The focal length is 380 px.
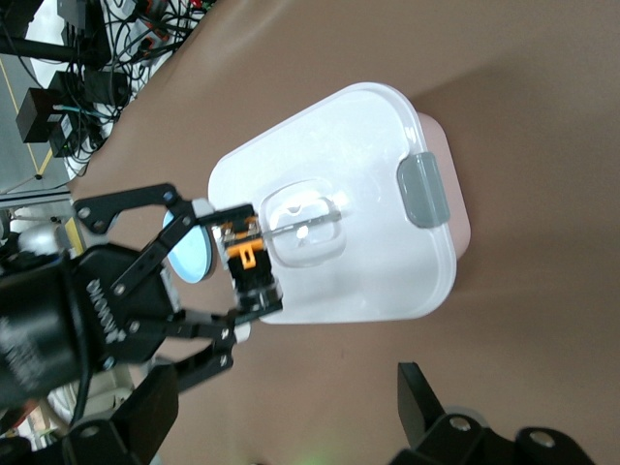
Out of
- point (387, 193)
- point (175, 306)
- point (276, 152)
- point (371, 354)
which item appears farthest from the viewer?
point (371, 354)

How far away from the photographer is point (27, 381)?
8.16 inches

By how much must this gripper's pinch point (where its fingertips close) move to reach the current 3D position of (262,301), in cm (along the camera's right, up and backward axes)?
(-2.4, 1.2, -10.0)

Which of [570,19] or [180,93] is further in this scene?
[180,93]

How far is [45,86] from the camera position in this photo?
4.296 feet

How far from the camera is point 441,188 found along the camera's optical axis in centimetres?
33.5

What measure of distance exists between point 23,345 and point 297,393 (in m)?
0.626

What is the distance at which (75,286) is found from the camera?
0.222 metres

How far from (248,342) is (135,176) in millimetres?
559

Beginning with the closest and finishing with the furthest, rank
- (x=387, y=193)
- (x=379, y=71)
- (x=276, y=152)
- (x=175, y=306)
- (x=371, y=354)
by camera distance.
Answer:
(x=175, y=306)
(x=387, y=193)
(x=276, y=152)
(x=379, y=71)
(x=371, y=354)

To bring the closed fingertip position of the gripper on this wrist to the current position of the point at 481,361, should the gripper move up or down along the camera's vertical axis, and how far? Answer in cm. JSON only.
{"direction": "down", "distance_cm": 11.0}

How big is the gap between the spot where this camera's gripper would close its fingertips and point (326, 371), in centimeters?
56.1

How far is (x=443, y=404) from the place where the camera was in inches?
21.43

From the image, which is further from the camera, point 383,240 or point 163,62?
point 163,62

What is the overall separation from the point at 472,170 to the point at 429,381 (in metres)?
0.313

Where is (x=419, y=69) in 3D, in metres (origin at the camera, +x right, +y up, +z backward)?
(0.136, 0.207, -0.469)

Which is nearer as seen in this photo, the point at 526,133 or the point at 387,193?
the point at 387,193

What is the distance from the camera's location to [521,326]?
1.488 feet

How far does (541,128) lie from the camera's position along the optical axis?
400 mm

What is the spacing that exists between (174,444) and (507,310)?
1204 millimetres

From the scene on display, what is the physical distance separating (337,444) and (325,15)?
0.741m

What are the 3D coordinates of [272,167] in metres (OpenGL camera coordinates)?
(-0.048, 0.081, -0.453)

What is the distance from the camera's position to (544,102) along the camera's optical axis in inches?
15.48

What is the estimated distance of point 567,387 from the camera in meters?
0.435

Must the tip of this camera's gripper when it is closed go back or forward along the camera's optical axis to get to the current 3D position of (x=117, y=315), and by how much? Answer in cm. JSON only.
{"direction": "forward", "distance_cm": 6.9}

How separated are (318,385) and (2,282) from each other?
592mm

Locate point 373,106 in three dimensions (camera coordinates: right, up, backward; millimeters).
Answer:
(57, 119, -348)
